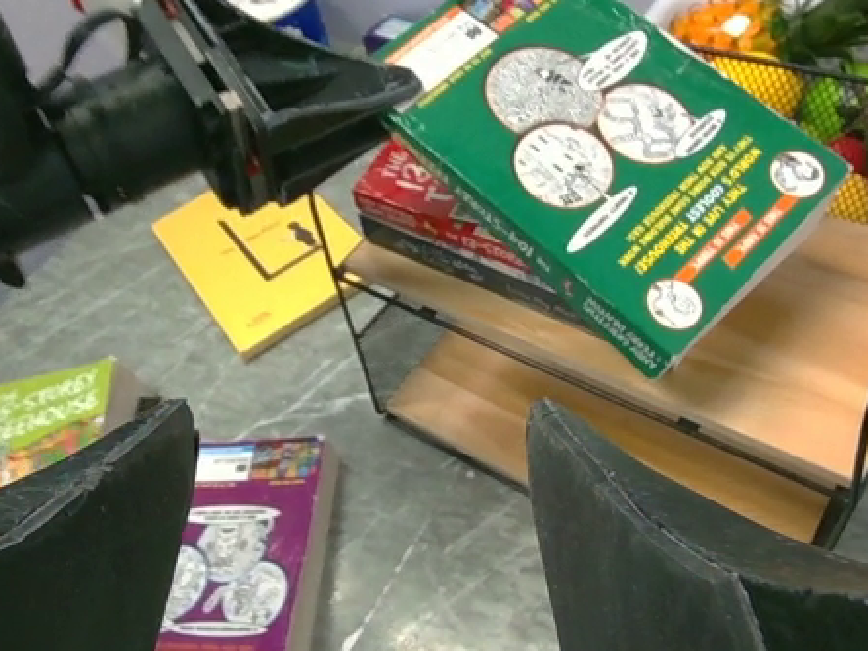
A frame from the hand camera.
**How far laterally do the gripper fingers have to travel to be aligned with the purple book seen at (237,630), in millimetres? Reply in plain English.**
Measured sideways from the fingers, the position of the purple book seen at (237,630) is 87 millimetres to the left.

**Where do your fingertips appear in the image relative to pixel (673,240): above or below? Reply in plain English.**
In the image, the fingertips are below pixel (673,240).

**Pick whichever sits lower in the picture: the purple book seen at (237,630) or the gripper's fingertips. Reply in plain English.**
In the picture, the purple book seen at (237,630) appears lower than the gripper's fingertips.

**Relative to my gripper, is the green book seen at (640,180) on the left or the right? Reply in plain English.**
To grasp the green book seen at (640,180), the jaws have to slide right.

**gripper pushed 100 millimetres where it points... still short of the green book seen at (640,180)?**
Yes

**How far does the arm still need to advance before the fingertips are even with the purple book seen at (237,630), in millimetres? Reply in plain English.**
The gripper's remaining advance to be level with the purple book seen at (237,630) is 77 millimetres.

